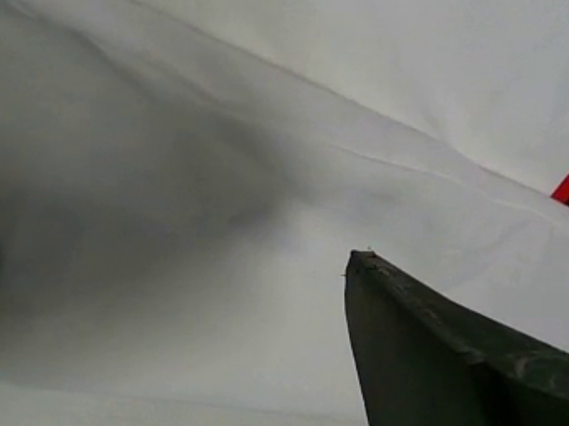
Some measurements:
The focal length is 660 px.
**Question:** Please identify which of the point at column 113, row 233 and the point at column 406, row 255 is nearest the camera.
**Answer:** The point at column 113, row 233

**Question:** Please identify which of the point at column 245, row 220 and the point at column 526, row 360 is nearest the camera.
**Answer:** The point at column 526, row 360

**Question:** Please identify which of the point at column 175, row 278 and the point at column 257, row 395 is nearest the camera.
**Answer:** The point at column 175, row 278

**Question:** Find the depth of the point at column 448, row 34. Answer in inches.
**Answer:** About 6.5 inches

